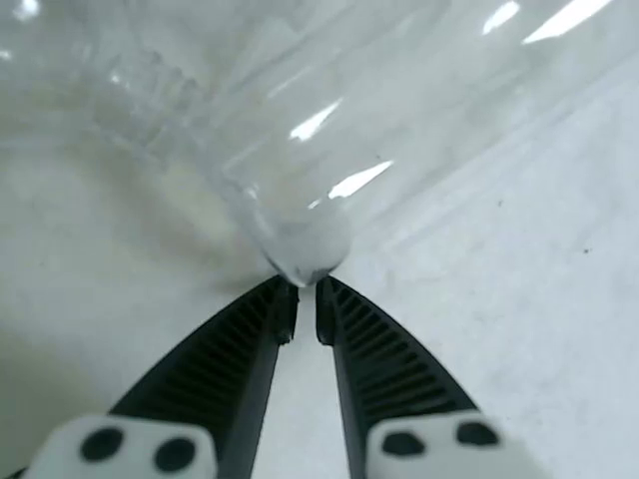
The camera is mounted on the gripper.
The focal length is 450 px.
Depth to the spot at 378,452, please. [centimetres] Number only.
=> 7.2
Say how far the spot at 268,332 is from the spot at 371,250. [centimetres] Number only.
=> 3.9
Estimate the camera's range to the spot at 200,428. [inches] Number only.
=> 3.1
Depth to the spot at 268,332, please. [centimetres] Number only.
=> 11.1
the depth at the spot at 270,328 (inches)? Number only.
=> 4.4
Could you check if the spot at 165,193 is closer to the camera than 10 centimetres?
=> no
